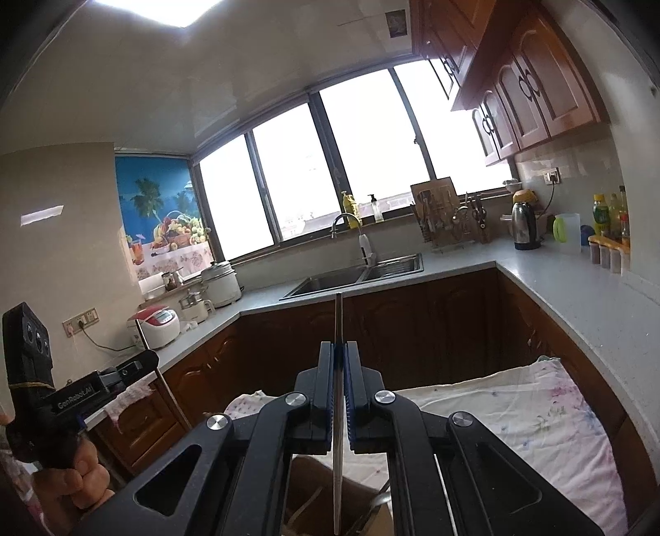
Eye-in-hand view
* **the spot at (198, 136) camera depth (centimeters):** 176
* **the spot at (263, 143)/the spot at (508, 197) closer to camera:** spot at (508, 197)
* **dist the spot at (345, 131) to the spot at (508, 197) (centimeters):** 127
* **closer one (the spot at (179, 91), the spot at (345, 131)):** spot at (179, 91)
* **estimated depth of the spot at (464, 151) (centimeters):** 147
